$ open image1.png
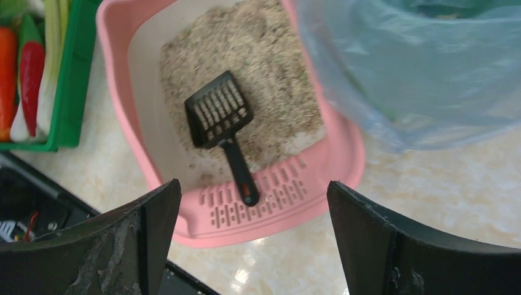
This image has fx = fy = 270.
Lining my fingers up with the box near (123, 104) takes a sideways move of 16.2 cm left.
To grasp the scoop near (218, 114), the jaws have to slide left.
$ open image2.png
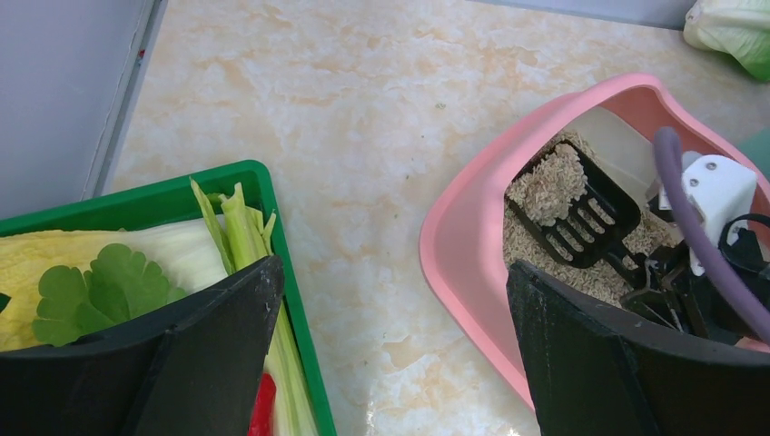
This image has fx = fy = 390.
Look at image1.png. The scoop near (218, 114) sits 42.9 cm from the camera.
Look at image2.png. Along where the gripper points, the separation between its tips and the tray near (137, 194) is 16.0 cm.
